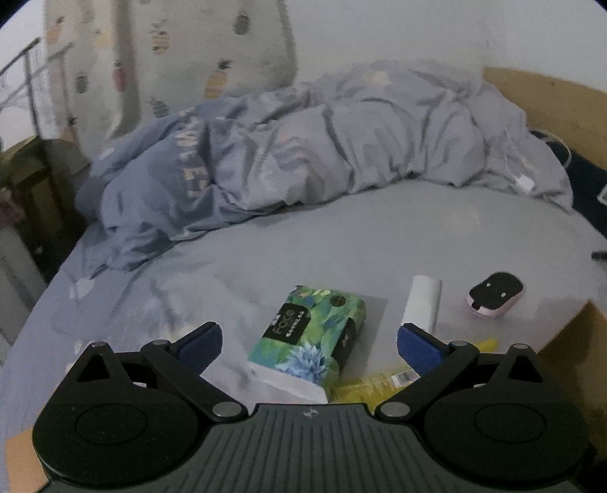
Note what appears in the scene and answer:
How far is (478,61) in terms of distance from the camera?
100.6cm

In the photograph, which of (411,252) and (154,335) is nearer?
(154,335)

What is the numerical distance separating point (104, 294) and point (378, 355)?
1.861ft

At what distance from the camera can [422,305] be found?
14.96 inches

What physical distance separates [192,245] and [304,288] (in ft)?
1.163

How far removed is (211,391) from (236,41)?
4.017 feet

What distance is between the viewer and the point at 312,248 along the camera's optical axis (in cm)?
54.7

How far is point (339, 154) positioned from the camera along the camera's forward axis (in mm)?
698

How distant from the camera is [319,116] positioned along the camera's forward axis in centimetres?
73.3

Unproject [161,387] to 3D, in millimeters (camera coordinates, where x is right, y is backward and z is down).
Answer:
(-47, -72, 39)

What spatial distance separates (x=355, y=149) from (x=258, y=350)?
0.602 metres

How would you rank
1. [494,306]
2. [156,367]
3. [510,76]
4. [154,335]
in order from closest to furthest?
[156,367]
[494,306]
[154,335]
[510,76]

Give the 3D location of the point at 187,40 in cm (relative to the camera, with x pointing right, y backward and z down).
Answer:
(-50.0, -79.5, -88.4)

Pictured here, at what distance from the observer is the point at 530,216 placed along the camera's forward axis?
0.568 m

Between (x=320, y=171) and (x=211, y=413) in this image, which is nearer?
(x=211, y=413)

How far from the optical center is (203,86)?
0.925 meters

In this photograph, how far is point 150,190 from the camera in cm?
58.4

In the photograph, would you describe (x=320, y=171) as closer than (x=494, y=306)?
No

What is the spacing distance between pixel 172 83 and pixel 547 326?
1.375 metres

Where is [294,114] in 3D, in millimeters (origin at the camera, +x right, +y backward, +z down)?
(-53, -772, -440)

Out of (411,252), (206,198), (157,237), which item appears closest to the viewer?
(411,252)

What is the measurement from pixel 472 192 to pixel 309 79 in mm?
794

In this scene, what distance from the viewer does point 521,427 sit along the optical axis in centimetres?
4.0
